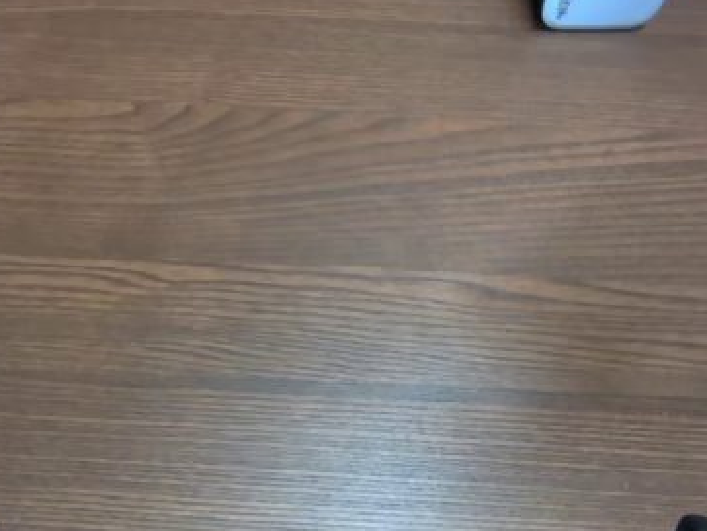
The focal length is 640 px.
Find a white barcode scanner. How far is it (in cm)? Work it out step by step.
Position in the image: (588, 2)
Edges: (540, 2), (663, 2)
Size in the image = 663 - 540 = 123 px
Actual size ~ 9.0 cm
Depth = focal length * actual size / size in the image = 640 * 9.0 / 123 = 46.8 cm
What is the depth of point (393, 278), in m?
0.384
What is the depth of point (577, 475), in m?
0.340
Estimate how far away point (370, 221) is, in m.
0.399
